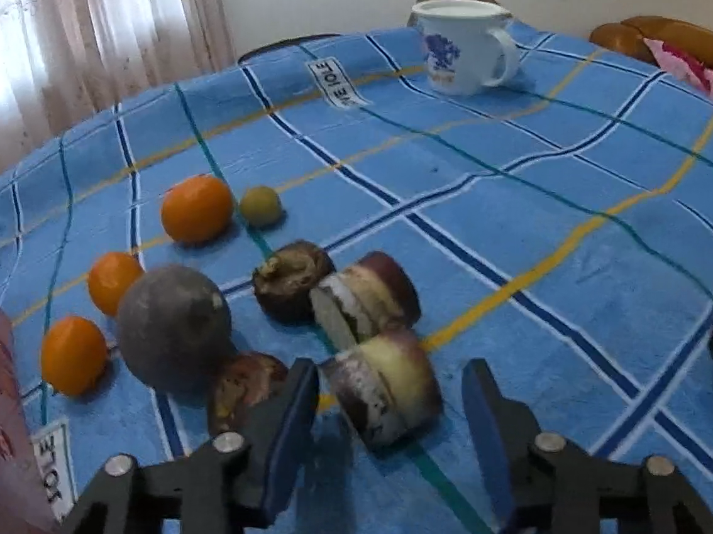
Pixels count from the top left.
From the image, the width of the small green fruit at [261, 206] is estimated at 0.025 metres.
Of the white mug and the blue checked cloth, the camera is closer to the blue checked cloth.
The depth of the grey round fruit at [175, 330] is 0.117 metres.
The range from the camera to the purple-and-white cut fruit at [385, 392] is 0.103 metres.
